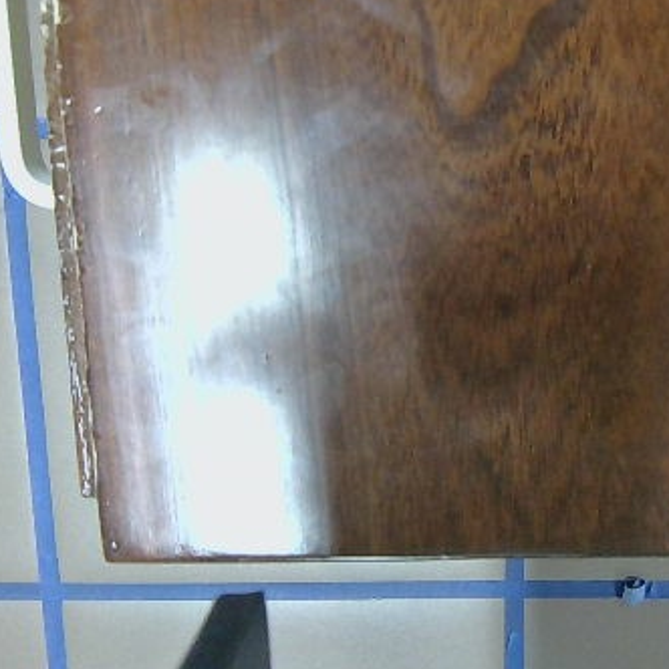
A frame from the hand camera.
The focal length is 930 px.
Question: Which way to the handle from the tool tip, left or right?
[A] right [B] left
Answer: [B]

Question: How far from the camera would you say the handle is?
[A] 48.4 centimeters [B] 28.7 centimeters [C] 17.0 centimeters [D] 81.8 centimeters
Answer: [B]

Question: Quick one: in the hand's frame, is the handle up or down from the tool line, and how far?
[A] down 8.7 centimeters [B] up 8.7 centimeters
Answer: [B]

